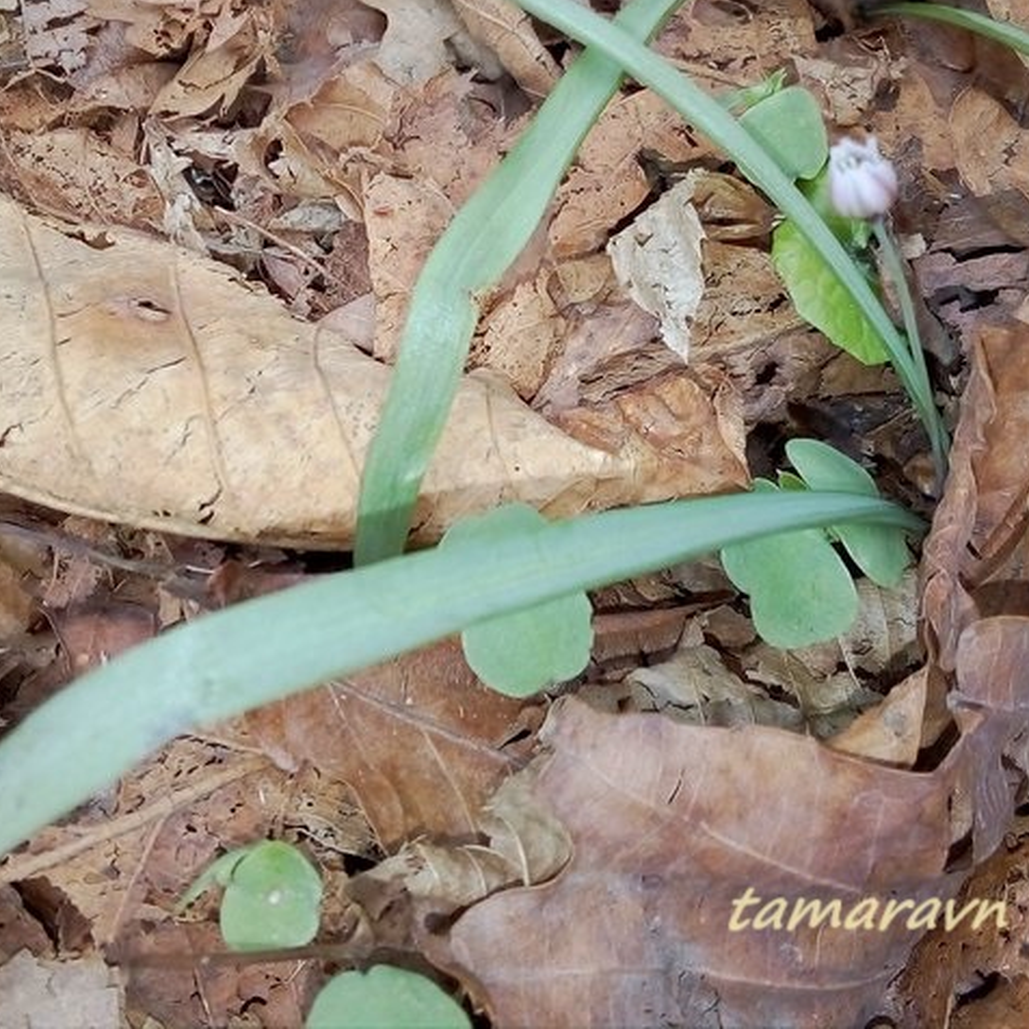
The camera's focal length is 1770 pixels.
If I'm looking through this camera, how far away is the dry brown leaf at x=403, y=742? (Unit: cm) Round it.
Depth: 16 centimetres.

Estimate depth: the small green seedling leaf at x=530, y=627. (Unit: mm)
It's 155 millimetres away.

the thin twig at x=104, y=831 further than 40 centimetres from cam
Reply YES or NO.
NO.

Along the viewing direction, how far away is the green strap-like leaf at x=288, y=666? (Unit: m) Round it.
I'd estimate 0.13 metres.

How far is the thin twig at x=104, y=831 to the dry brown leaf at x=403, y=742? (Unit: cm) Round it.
Somewhere around 3 centimetres.

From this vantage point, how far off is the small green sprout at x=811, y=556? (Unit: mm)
That's 161 millimetres.

